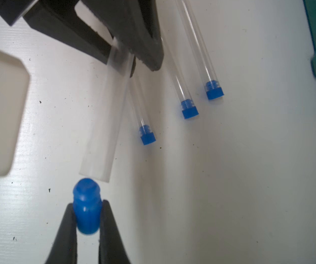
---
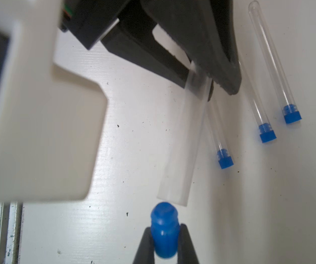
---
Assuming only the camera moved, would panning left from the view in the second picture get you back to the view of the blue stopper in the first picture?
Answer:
no
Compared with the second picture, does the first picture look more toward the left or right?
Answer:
right
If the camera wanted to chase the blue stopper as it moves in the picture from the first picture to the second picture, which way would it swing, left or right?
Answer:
right
